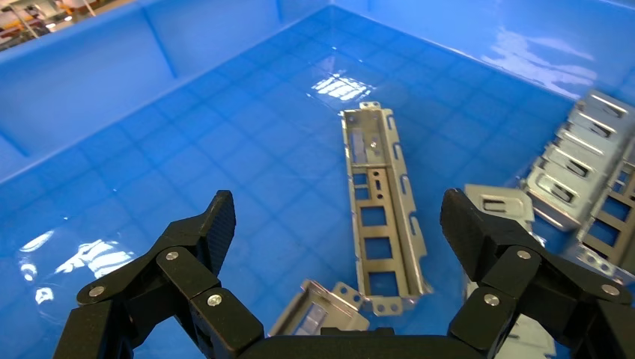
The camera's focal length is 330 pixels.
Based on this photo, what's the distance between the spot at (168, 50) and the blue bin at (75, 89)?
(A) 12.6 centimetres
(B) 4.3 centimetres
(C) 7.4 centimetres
C
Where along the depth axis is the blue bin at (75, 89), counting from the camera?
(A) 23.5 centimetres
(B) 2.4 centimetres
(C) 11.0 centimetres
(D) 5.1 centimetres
A
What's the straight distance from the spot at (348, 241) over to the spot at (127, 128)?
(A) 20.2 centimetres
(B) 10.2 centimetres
A
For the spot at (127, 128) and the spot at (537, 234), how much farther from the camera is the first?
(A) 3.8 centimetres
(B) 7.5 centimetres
B
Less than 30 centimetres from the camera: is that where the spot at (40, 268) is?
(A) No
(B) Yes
B
